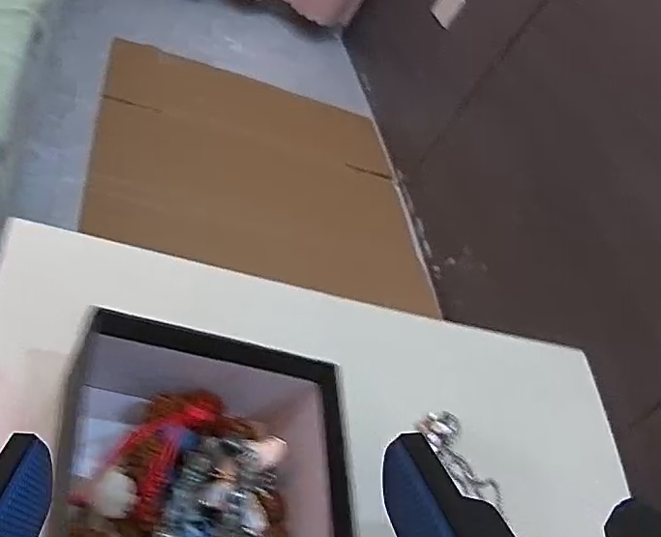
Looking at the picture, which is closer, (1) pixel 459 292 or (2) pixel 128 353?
(2) pixel 128 353

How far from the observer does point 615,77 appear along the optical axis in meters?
0.88

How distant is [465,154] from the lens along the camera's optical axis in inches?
46.92

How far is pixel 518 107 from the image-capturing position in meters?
1.08

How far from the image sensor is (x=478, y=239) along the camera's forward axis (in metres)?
1.12

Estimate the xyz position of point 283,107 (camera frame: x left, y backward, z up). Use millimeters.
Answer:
(102, -1346, 372)

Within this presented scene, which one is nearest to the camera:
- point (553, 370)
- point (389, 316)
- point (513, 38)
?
point (389, 316)

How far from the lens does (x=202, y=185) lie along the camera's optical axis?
1041mm

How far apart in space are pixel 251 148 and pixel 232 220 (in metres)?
0.23

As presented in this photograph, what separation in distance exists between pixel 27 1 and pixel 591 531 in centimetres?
59.8

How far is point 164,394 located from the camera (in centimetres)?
23.4

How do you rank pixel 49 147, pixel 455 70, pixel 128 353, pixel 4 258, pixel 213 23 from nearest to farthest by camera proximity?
pixel 128 353, pixel 4 258, pixel 49 147, pixel 455 70, pixel 213 23

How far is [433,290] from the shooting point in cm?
119.0

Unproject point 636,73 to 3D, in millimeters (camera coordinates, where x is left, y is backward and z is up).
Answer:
(-507, -839, 310)

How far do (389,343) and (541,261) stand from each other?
2.251 ft

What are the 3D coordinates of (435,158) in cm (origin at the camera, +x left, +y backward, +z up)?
(-23.3, -128.1, 23.9)

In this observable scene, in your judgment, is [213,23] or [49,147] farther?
[213,23]

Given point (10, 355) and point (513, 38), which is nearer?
point (10, 355)

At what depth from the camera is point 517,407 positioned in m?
0.39

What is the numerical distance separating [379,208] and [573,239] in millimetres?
472

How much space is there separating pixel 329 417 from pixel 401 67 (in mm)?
1356

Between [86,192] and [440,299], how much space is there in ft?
2.28

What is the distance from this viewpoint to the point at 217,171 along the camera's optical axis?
42.79 inches
